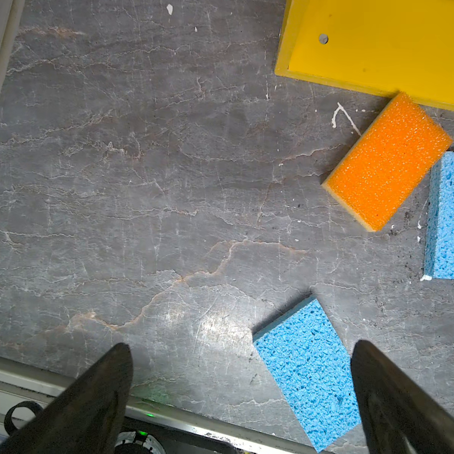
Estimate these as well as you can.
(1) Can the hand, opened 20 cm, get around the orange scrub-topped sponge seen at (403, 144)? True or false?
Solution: true
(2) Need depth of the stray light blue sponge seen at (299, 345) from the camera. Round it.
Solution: 25 cm
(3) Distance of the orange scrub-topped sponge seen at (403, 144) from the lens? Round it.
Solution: 25 cm
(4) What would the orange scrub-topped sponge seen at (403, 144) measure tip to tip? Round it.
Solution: 12 cm
